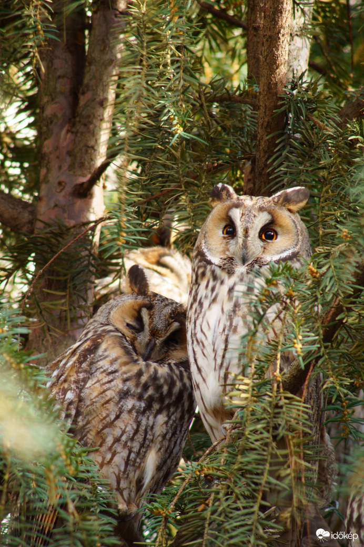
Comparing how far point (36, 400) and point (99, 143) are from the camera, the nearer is point (36, 400).
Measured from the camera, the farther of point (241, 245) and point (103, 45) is point (103, 45).
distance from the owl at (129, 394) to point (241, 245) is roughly sixteen centimetres
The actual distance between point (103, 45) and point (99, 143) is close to nine centimetres.
